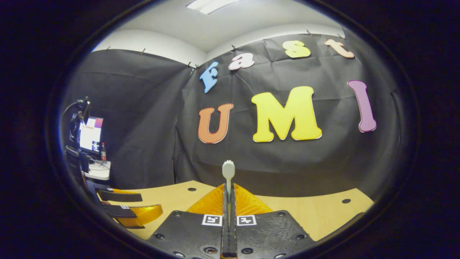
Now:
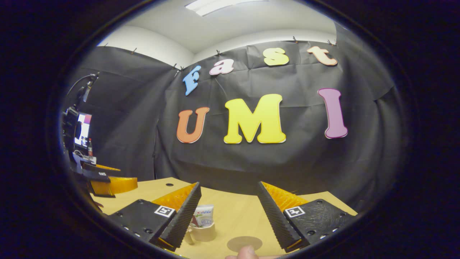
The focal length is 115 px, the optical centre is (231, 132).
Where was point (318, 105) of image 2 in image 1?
[349, 98]
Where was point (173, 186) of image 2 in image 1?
[196, 190]
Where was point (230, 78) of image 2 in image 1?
[252, 72]
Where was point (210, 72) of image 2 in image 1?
[229, 67]
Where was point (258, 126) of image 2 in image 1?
[291, 122]
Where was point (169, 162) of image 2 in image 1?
[191, 165]
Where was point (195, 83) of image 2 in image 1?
[214, 80]
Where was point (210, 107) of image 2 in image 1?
[234, 103]
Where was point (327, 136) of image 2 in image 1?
[361, 130]
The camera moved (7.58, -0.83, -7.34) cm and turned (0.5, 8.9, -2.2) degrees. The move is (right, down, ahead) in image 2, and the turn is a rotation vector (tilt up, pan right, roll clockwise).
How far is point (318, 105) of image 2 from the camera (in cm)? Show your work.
Same point in image 1: (349, 98)
Lens distortion: too large to triangulate
Depth by eye ≈ 49.2 cm
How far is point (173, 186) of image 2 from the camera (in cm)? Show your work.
Same point in image 1: (196, 190)
Lens distortion: too large to triangulate
Depth by eye ≈ 66.5 cm
